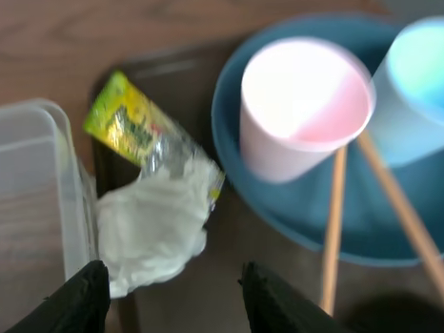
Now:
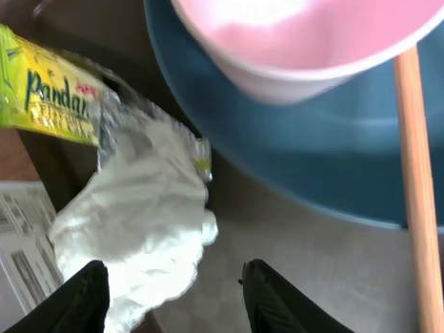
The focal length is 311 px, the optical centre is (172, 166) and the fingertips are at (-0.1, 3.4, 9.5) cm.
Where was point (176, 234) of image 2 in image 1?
[180, 236]
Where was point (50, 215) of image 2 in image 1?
[95, 195]
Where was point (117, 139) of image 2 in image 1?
[161, 165]
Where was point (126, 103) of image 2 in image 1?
[179, 143]
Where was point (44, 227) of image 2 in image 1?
[93, 199]
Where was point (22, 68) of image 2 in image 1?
[118, 101]
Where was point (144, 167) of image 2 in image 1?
[175, 185]
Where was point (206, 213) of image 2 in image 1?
[202, 231]
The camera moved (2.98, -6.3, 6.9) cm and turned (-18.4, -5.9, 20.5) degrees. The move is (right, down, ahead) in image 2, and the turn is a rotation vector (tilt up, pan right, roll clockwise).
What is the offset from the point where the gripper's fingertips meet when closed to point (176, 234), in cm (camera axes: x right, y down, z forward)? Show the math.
In image 1: (180, 236)
Lens distortion: small
Without the rotation = (180, 236) rotated by (18.4, 5.9, -20.5) degrees = (218, 124)
Parallax in y = 124 - 234 = -110 px
Pixels from centre = 124 - 166 = -42 px
Depth = (focal length * move down - pixels from centre * move ahead) / parallax = (311 * (-6.3) - (-42) * 6.9) / (-110) = (-1959.3 - (-289.8)) / (-110) = -1669.5 / (-110) = 15.2 cm
Right of the camera = (x - centre x) * depth / focal length = (176 - 172) * 15.2 / 311 = 0.2 cm
Down from the camera = (y - centre y) * depth / focal length = (234 - 166) * 15.2 / 311 = 3.3 cm
From the fingertips = (right, down, depth) - fingertips = (0.2, 3.3, 15.2) - (-0.1, 3.4, 9.5) = (0.3, -0.1, 5.7) cm
Between the fingers? no
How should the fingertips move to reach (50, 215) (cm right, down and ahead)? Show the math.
In image 1: (95, 195)
Lens distortion: small
Without the rotation = (95, 195) rotated by (18.4, 5.9, -20.5) degrees = (124, 116)
Parallax in y = 116 - 215 = -99 px
Pixels from centre = 116 - 166 = -50 px
Depth = (focal length * move down - pixels from centre * move ahead) / parallax = (311 * (-6.3) - (-50) * 6.9) / (-99) = (-1959.3 - (-345)) / (-99) = -1614.3 / (-99) = 16.3 cm
Right of the camera = (x - centre x) * depth / focal length = (50 - 172) * 16.3 / 311 = -6.4 cm
Down from the camera = (y - centre y) * depth / focal length = (215 - 166) * 16.3 / 311 = 2.6 cm
From the fingertips = (right, down, depth) - fingertips = (-6.4, 2.6, 16.3) - (-0.1, 3.4, 9.5) = (-6.3, -0.8, 6.8) cm
Between the fingers? no
